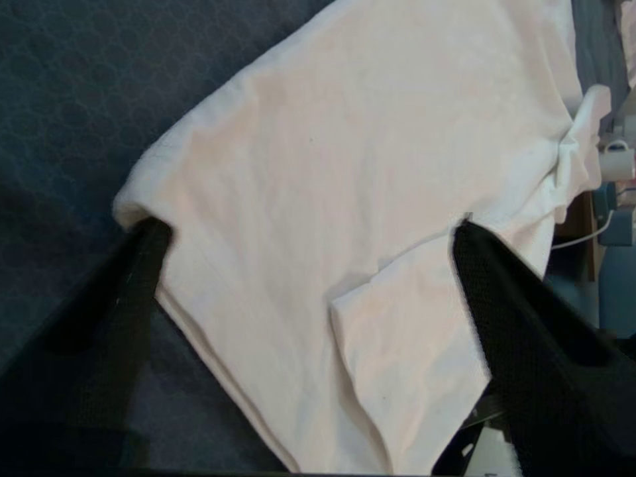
The point at <438, 61> is at a depth of 0.284 m.
The point at <295, 318> is at a depth of 0.181 m.
The point at <199, 296> is at a depth of 0.141 m.
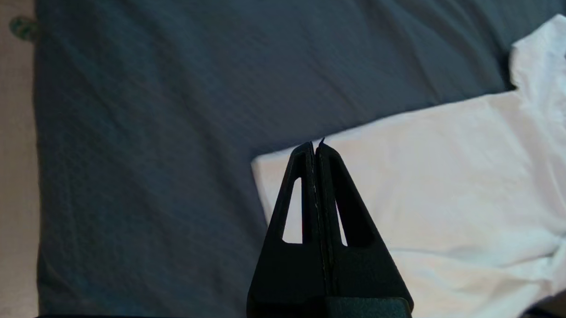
The point at <57, 131> is at a depth of 0.192 m.
The point at <197, 67> is at a depth of 0.210 m.
The point at <269, 28> is at a depth of 0.234 m.
